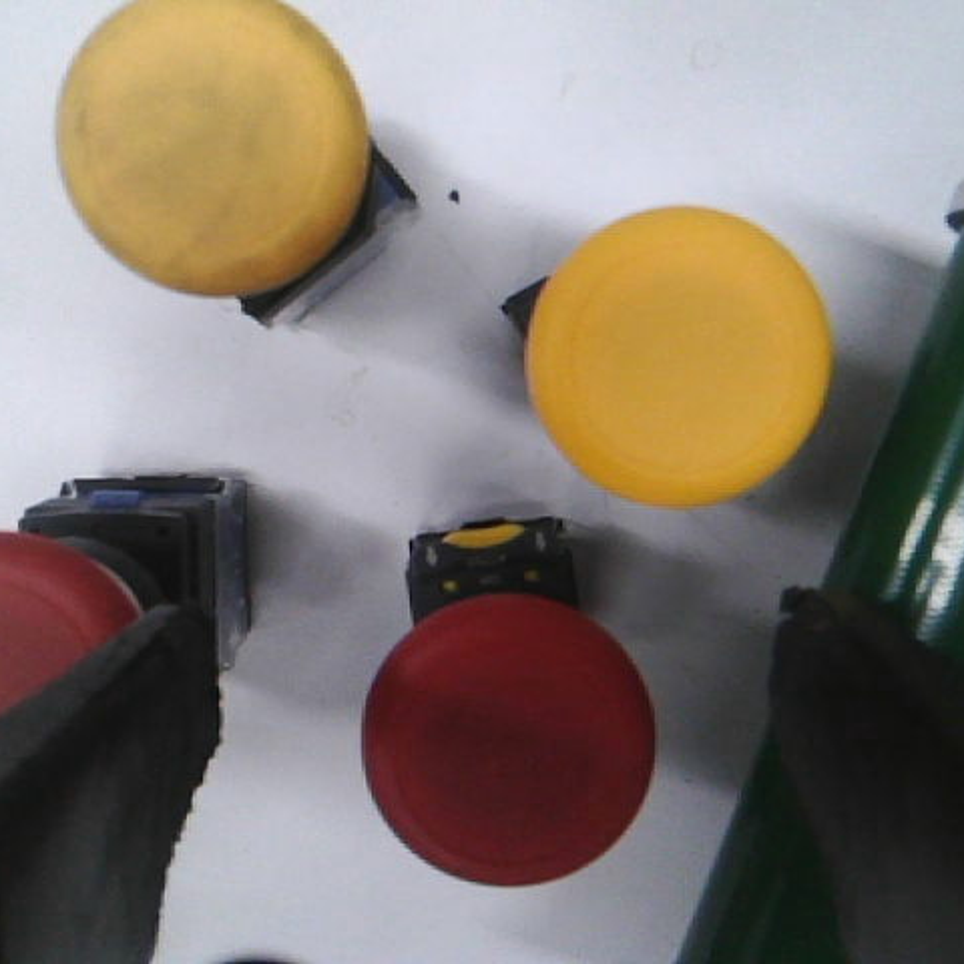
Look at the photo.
(1) For grasp planning: is the width of the red button at (507, 724) more than 20 millimetres? (yes/no)
Solution: yes
(2) Taking the yellow button at (217, 149) as the fixed target, in which direction, right or left, must the red button at (507, 724) travel within the frame?
Solution: left
(3) in the photo, does the red button at (507, 724) have to go down or up to get to the yellow button at (217, 149)?
Solution: up
